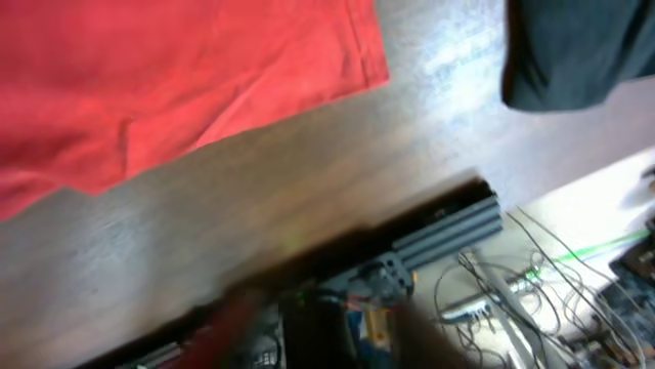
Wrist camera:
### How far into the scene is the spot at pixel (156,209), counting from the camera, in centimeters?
About 25.5 cm from the camera.

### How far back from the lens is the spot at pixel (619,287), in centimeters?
Close to 228.7 cm.

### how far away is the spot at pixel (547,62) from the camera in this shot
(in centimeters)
The camera is 21.7 cm from the spot at pixel (547,62).

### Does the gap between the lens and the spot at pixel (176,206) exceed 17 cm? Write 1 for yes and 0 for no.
1

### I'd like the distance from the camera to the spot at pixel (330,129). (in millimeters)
238 mm or so.

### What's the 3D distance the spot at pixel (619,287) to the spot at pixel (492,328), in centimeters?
roughly 97.8 cm

